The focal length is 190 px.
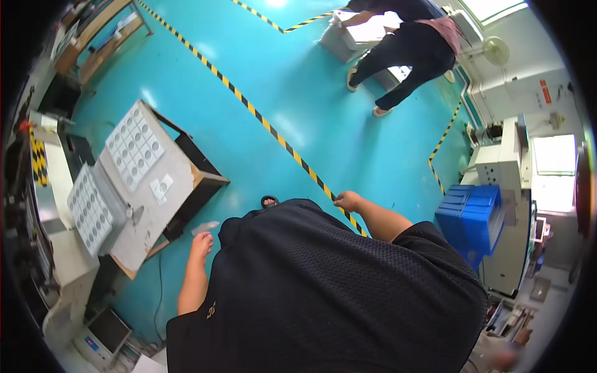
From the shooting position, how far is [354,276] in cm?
19.3

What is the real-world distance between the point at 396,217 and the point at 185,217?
1179mm

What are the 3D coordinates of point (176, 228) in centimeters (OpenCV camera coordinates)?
(-79.8, 26.6, 106.2)

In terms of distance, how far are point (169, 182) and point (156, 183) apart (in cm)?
5.6

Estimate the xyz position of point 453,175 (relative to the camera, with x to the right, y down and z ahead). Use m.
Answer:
(1.785, -0.142, 1.681)

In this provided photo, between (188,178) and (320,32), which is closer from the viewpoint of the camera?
(188,178)

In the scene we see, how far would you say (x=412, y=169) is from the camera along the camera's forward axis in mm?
1551

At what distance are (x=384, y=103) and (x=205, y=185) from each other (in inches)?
56.69

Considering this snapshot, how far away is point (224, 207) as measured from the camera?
1271 mm

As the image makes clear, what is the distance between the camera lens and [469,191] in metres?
1.36

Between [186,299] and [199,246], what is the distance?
194mm

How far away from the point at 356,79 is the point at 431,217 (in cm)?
149.0

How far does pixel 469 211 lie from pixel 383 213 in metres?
1.58

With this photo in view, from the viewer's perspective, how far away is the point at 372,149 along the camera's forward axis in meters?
1.45

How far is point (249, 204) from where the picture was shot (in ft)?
4.24

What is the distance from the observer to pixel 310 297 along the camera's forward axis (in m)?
0.19

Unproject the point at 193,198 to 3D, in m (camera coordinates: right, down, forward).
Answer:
(-0.634, 0.064, 1.036)

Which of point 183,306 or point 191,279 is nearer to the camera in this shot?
point 183,306

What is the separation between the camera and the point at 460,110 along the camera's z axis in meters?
1.80

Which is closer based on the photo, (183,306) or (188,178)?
(183,306)

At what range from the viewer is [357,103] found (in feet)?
4.71

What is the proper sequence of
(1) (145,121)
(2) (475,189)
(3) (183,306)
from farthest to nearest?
(2) (475,189)
(1) (145,121)
(3) (183,306)

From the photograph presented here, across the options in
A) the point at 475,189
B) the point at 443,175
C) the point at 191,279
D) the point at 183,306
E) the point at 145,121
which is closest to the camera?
the point at 183,306
